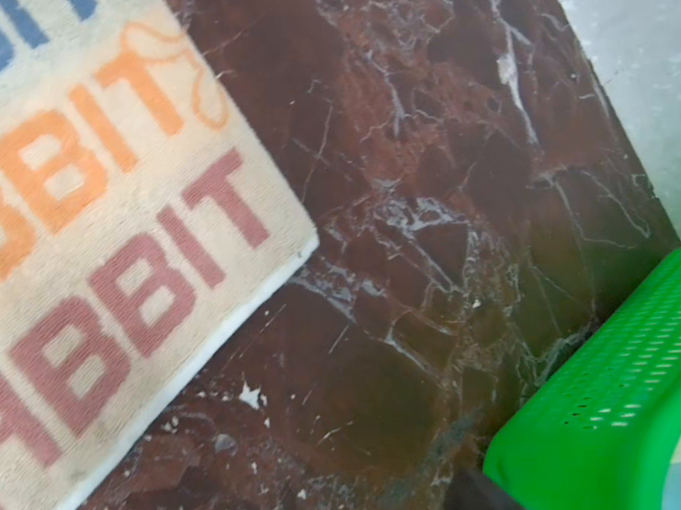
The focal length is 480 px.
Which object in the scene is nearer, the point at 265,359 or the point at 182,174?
the point at 182,174

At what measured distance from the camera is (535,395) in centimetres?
34.4

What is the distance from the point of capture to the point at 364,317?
281 millimetres

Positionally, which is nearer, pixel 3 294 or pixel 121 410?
pixel 3 294

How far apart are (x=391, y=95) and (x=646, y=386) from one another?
0.629 feet

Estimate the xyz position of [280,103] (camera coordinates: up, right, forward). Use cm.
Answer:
(7.8, -3.3, 25.9)

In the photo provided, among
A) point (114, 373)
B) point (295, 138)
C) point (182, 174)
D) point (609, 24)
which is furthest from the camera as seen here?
point (609, 24)

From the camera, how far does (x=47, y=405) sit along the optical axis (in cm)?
16.9

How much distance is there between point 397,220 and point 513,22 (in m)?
0.20

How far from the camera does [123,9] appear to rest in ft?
0.64

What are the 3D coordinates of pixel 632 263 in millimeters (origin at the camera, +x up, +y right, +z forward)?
(-3, 216, 455)

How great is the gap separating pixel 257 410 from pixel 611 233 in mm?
329

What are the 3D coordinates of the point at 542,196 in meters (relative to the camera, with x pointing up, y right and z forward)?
(0.041, 0.136, 0.394)

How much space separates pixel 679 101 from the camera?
48.3 cm

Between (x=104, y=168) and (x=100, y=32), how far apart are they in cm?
6.0

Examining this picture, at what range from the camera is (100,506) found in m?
0.18

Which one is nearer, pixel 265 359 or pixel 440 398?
pixel 265 359

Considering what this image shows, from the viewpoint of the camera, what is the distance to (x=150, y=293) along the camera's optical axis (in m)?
0.20

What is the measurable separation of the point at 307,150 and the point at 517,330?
0.604 ft

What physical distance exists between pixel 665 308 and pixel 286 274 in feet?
0.85

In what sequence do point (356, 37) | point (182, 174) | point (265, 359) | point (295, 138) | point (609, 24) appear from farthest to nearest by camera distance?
point (609, 24)
point (356, 37)
point (295, 138)
point (265, 359)
point (182, 174)

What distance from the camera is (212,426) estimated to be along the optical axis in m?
0.22

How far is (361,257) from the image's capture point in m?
0.28
